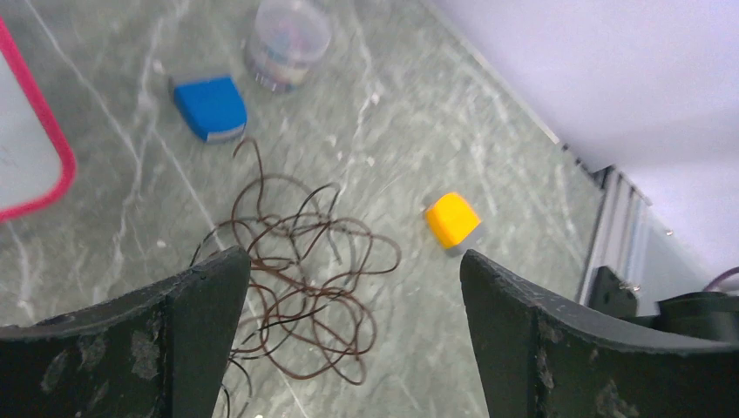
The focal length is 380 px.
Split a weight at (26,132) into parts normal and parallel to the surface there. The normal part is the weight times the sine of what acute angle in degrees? around 38 degrees
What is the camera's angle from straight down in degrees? around 35 degrees
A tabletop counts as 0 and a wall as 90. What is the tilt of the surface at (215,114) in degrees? around 5 degrees
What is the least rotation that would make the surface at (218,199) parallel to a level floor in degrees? around 0 degrees
